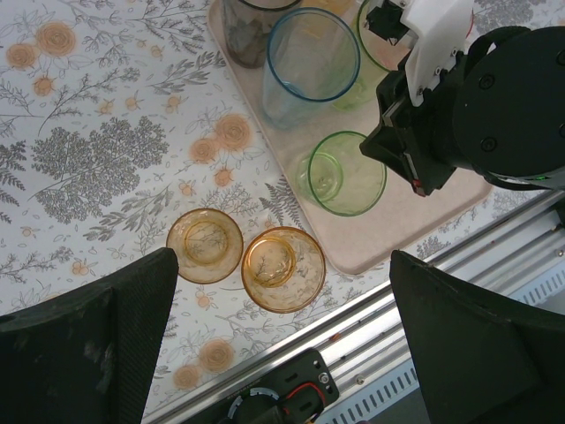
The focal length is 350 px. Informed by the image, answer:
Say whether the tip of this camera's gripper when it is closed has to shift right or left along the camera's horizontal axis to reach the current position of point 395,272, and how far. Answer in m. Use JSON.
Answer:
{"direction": "right", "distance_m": 0.046}

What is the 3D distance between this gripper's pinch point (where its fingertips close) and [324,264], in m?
0.201

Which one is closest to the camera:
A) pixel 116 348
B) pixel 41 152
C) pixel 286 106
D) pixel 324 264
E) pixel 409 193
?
pixel 116 348

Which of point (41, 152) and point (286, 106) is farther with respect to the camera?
point (41, 152)

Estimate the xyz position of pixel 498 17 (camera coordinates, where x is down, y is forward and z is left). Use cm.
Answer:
(-28.7, 50.2, -32.2)

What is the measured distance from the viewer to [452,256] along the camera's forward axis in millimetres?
472

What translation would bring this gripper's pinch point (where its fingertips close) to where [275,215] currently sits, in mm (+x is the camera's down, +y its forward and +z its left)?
(-15, 277, 5)

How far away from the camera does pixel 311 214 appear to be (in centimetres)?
43.1

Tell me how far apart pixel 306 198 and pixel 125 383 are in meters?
0.346

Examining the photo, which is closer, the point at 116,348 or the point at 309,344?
the point at 116,348

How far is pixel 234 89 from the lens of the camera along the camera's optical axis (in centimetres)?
42.2

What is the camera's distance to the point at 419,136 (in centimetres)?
23.9

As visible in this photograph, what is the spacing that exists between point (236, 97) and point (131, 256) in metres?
0.225

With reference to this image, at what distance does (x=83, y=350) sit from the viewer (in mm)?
81

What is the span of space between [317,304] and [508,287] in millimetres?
284

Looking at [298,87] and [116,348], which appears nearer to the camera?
[116,348]

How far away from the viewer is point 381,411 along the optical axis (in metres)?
0.442

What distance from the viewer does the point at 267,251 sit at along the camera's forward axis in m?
0.420

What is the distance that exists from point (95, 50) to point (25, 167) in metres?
0.153

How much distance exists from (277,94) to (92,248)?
26.5cm

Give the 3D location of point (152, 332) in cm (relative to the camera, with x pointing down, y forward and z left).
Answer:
(4.2, 12.2, 4.5)

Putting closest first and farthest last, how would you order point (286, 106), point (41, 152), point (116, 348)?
point (116, 348)
point (286, 106)
point (41, 152)

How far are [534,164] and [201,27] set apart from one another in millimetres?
401

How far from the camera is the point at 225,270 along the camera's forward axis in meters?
0.345

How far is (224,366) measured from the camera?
1.336 feet

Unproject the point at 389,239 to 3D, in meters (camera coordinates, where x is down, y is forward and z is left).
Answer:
(0.035, 0.450, -0.144)

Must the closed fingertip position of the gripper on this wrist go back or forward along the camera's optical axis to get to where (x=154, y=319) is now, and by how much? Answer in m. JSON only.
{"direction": "back", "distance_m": 0.025}
